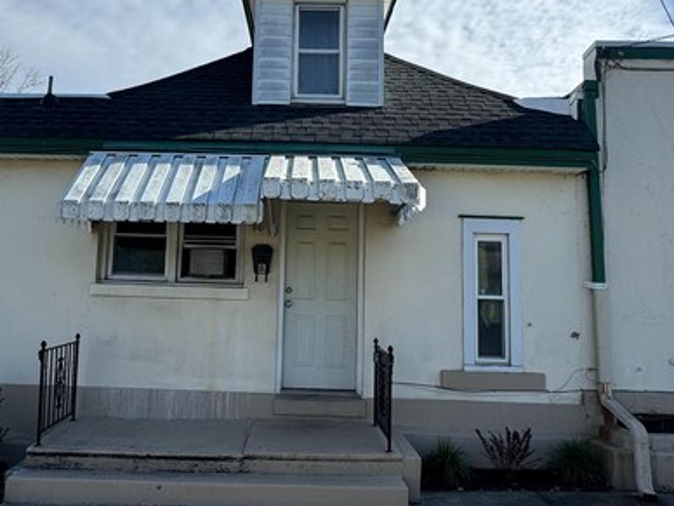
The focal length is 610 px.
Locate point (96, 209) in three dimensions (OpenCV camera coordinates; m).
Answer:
(-2.36, -0.43, 5.79)

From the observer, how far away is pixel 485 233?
23.6 feet

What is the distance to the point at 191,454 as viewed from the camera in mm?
5429

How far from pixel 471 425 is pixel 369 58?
183 inches

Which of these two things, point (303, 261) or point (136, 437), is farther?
point (303, 261)

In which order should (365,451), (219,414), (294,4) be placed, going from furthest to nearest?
(294,4), (219,414), (365,451)

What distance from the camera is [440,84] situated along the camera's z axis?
28.0 ft

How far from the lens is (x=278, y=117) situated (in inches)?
294

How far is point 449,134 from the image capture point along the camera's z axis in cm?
714

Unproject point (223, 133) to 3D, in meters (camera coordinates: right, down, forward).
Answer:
(-1.34, -1.41, 7.02)

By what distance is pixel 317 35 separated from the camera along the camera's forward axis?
26.7 feet

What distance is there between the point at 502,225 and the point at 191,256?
3615mm

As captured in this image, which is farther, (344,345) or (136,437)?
(344,345)

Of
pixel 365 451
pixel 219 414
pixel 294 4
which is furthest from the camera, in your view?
pixel 294 4

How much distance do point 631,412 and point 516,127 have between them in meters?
3.50

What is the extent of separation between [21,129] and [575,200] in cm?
645

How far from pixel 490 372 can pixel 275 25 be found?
5080 millimetres

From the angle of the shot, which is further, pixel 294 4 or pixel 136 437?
pixel 294 4

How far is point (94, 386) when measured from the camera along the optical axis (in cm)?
667

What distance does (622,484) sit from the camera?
6.50 m

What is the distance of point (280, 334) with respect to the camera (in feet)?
22.7

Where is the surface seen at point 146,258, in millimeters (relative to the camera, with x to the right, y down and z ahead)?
(-2248, 56, 7047)

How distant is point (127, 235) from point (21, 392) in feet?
6.83
